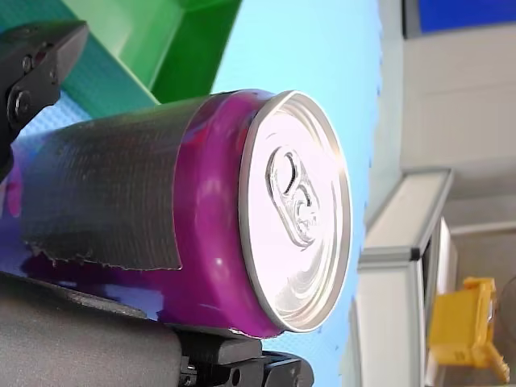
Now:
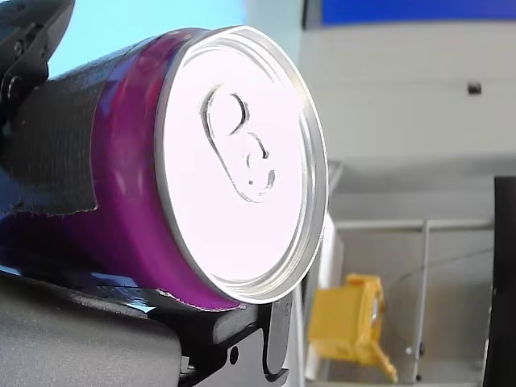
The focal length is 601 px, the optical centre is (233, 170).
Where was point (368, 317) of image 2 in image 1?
[485, 319]
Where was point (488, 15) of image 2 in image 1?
out of view
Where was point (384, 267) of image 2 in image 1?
[496, 269]
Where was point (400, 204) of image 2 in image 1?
[508, 206]
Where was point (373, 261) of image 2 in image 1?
[487, 264]
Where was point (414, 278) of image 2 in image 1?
out of view
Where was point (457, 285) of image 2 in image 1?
out of view
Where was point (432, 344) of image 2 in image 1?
out of view
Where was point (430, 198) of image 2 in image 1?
out of view
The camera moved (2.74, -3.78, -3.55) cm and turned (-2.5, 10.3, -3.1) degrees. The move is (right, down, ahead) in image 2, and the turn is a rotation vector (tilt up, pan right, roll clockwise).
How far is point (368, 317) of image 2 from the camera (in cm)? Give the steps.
Same point in image 1: (485, 319)
Lens distortion: too large to triangulate
Estimated depth ≈ 157.8 cm
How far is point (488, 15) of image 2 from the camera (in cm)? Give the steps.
Same point in image 1: out of view, so can't triangulate
Estimated depth ≈ 197.8 cm
